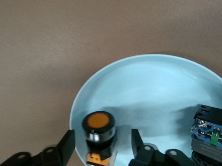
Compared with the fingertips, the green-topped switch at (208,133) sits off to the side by 3.8 in right.
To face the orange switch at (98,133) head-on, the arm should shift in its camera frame up.
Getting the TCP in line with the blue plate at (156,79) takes 2.3 in right and 2.7 in up.
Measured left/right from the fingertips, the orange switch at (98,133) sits 0.1 in left.
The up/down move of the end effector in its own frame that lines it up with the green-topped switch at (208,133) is 0.8 in up.
